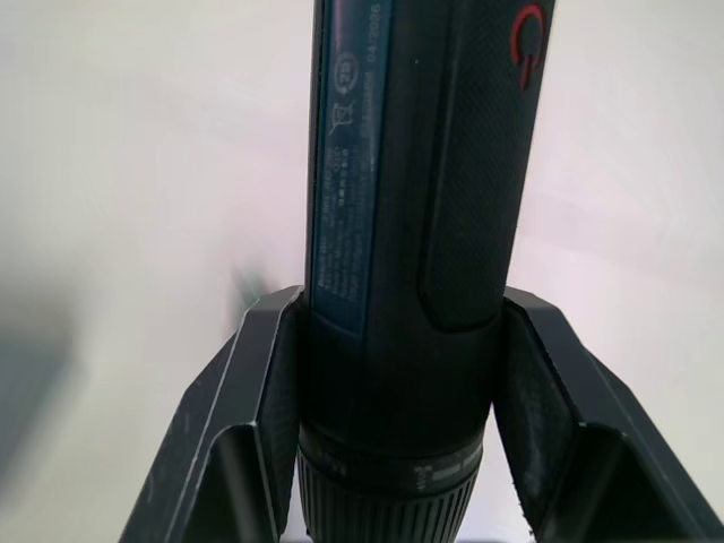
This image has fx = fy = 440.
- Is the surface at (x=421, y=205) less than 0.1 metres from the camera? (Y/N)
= Y
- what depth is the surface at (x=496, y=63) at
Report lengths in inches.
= 2.4
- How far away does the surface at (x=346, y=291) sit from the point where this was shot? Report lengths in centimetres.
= 7.0
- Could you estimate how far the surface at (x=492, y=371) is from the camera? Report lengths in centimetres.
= 7.9
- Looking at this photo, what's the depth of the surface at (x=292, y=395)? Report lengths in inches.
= 3.0
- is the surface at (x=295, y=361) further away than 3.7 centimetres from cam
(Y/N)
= Y
